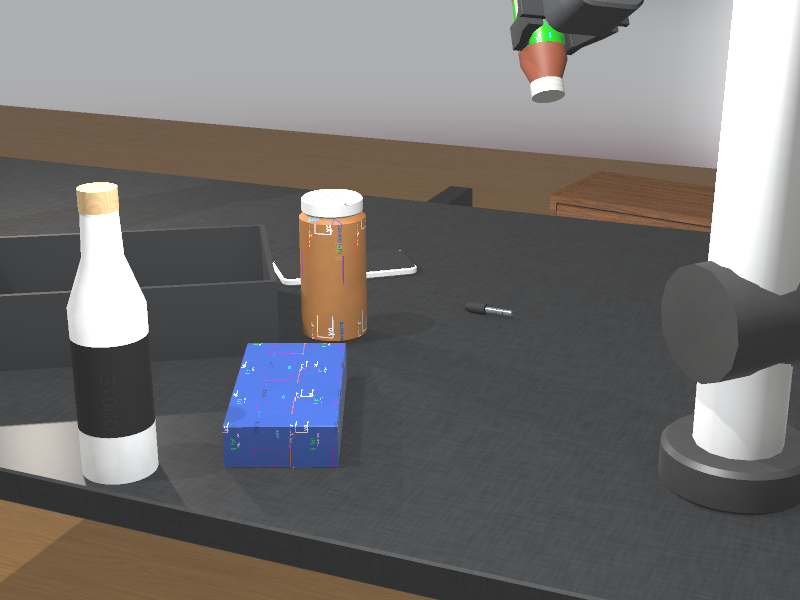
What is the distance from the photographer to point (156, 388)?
1171 mm

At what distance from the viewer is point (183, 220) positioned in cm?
169.8

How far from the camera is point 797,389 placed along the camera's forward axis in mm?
1165

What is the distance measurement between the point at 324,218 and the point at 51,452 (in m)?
0.346

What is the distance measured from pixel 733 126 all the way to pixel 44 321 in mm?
664

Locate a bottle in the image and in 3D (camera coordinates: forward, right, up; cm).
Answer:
(544,62), at (113.3, 12.8, 21.1)

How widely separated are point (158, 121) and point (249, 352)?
17.981 ft

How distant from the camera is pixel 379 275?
1468mm

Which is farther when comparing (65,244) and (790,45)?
(65,244)

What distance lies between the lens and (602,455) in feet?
3.413

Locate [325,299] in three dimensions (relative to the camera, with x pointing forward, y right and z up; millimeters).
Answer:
(1252, -73, 0)

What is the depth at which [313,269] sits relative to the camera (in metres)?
1.246

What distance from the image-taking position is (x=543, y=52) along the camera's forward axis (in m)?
1.132

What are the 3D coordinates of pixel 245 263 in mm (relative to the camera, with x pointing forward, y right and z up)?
(1417, -172, 41)

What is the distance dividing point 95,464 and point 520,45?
1.687ft

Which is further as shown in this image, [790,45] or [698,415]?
[698,415]

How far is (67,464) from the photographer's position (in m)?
1.028

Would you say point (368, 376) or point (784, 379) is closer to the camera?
point (784, 379)
